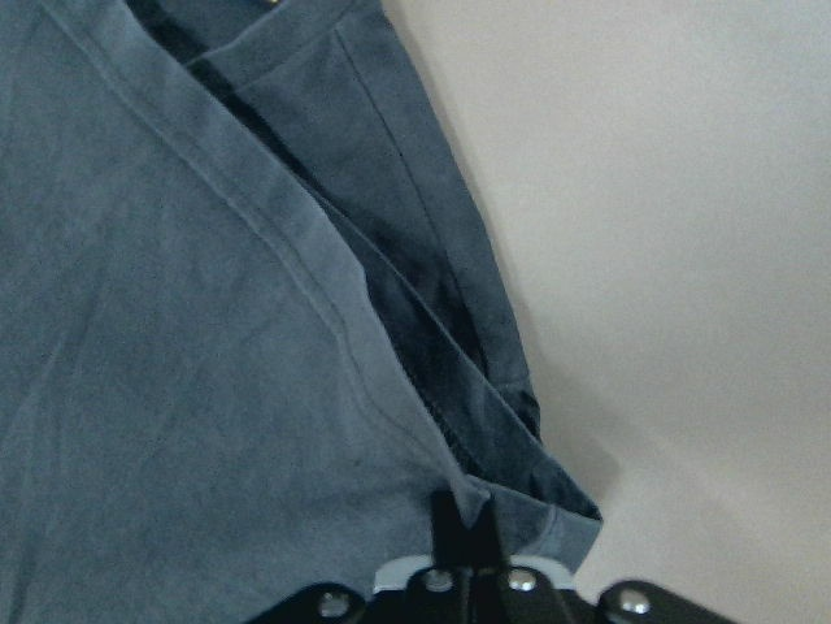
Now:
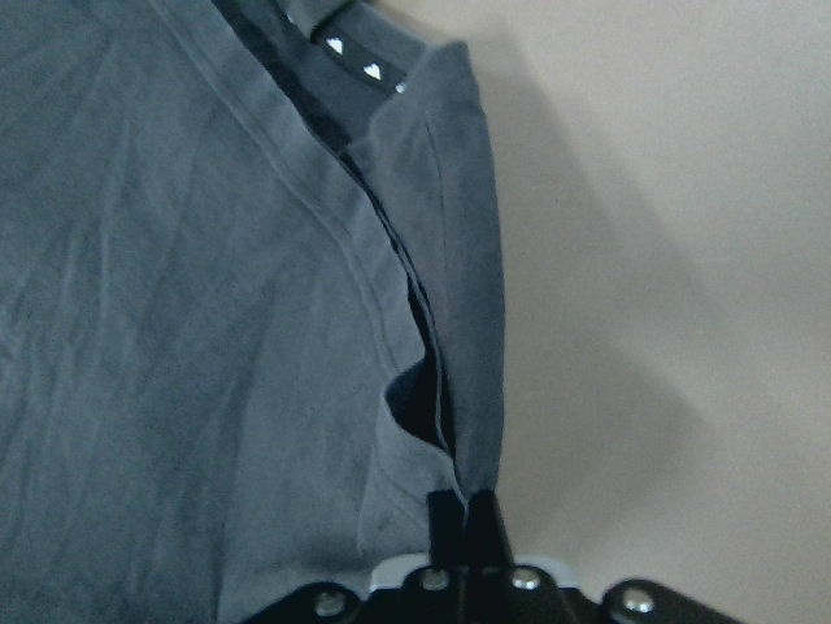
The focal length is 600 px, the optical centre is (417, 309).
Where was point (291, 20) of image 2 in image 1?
out of view
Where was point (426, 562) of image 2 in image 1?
on the gripper
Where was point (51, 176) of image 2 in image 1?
out of view
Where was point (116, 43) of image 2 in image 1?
out of view
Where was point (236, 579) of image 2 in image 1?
out of view
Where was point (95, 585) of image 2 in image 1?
out of view
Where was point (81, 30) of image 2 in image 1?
out of view
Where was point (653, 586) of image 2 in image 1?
on the gripper
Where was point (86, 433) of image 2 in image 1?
out of view
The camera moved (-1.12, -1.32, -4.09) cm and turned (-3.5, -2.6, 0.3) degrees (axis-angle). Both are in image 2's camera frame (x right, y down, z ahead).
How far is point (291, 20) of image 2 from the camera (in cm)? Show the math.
In image 1: out of view, so can't triangulate
Depth ≈ 22.7 cm
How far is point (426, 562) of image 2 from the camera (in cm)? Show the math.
In image 1: it moves with the camera, so can't triangulate
Depth ≈ 11.9 cm
